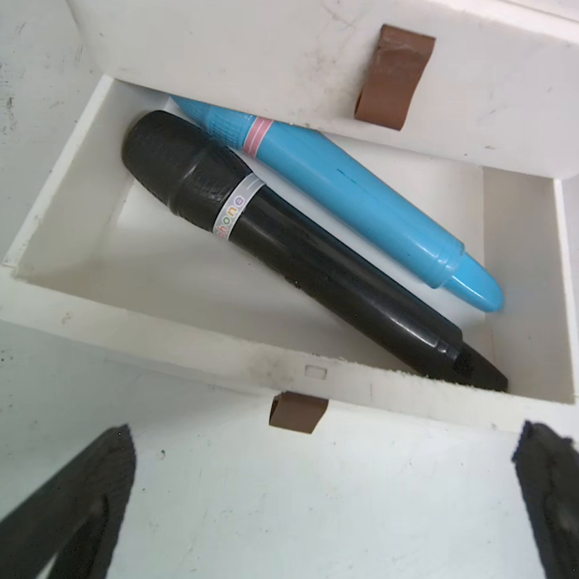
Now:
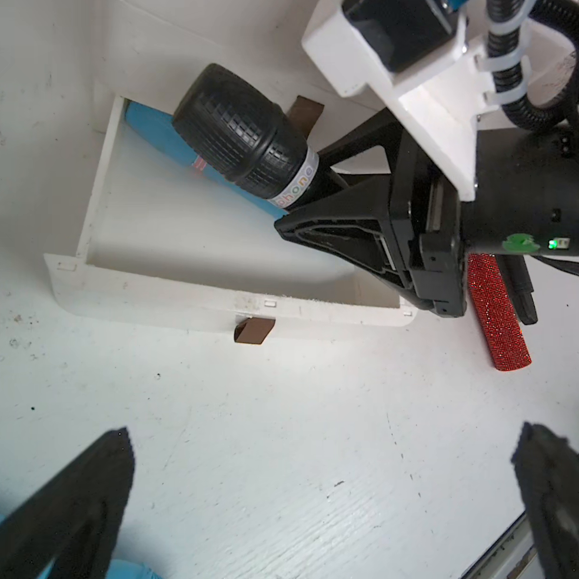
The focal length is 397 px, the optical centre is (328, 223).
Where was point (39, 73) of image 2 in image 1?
[69, 45]
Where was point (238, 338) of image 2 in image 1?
[272, 419]
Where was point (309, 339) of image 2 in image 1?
[403, 414]
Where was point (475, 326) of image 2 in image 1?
out of view
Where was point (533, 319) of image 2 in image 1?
out of view
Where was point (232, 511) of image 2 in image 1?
out of view
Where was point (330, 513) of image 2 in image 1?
out of view
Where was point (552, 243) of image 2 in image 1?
moved
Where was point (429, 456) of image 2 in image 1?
out of view
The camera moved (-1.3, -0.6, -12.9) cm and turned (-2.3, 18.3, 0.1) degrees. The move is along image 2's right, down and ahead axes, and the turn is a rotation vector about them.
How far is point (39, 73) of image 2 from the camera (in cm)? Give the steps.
Match in image 1: (69, 45)
Lens distortion: small, but non-square pixels can throw off triangulation
Depth ≈ 32.4 cm
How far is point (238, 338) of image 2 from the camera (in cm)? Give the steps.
Match in image 1: (272, 419)
Lens distortion: small, but non-square pixels can throw off triangulation
Depth ≈ 30.0 cm
